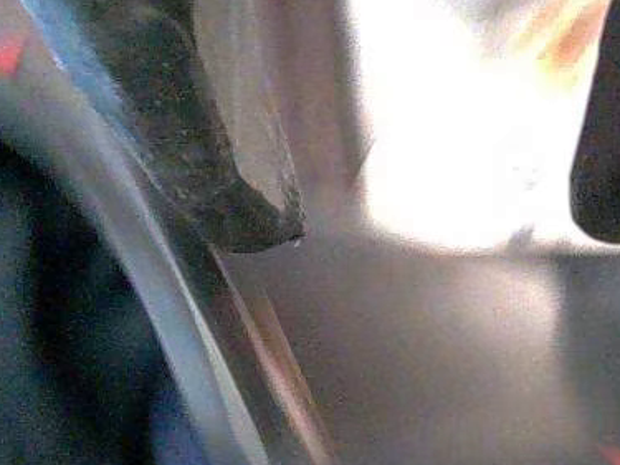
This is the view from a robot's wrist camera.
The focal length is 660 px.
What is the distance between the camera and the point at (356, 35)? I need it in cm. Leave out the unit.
94.8
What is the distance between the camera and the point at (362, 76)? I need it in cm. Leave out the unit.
93.3
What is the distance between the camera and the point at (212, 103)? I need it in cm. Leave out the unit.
6.9
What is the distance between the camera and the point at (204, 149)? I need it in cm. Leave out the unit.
7.3
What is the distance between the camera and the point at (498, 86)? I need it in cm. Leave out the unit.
80.6
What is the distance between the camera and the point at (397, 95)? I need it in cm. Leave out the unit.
89.5
